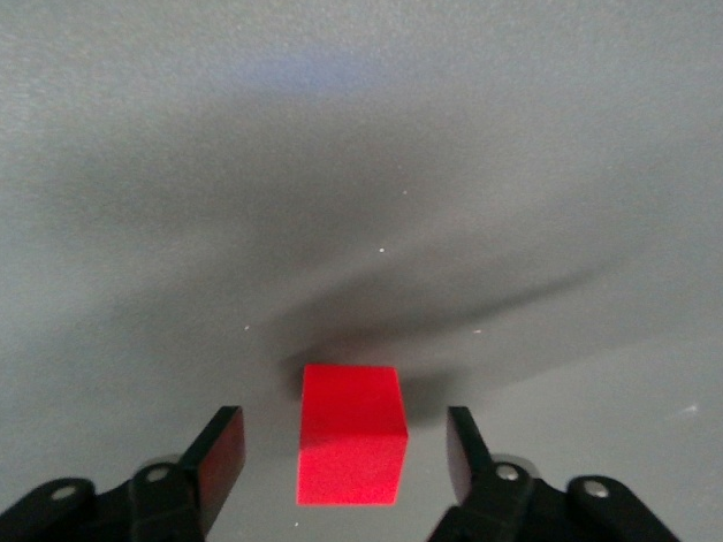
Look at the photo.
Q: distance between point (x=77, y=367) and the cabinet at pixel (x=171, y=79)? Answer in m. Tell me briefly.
I don't see the cabinet anywhere in the frame.
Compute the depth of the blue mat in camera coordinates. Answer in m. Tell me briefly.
This photo doesn't show any blue mat.
Is the distance from the camera to point (x=548, y=325) smaller than the distance from the camera to point (x=604, y=169)? True or false?
False
Judge whether point (x=374, y=210) lies more than 0.08 meters away from the camera. True or false?
True
So how far away from us is the red cube in this picture? Answer in m. Tell me briefly.
That's 0.137 meters.
